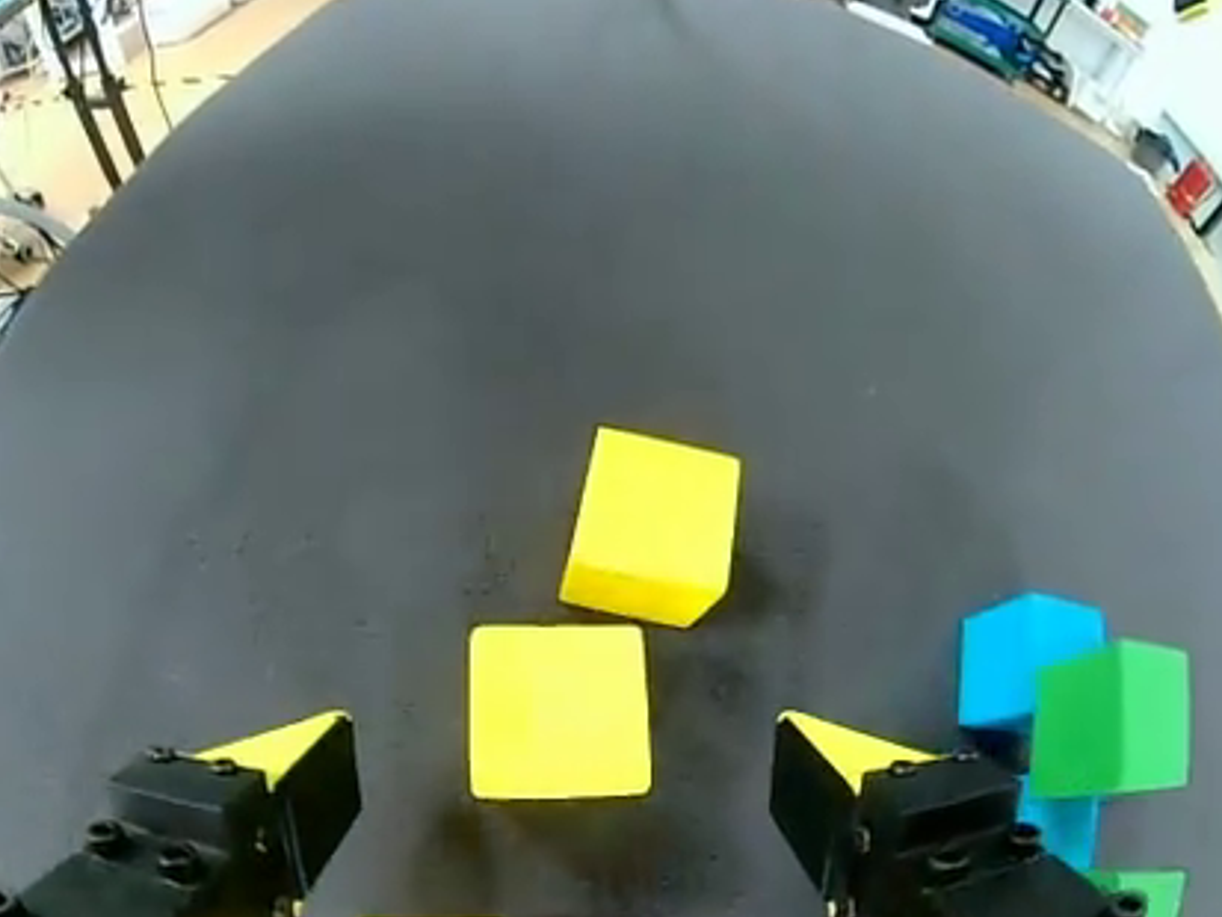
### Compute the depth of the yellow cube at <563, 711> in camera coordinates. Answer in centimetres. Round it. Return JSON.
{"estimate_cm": 10}

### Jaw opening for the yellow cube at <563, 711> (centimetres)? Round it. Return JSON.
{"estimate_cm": 3}

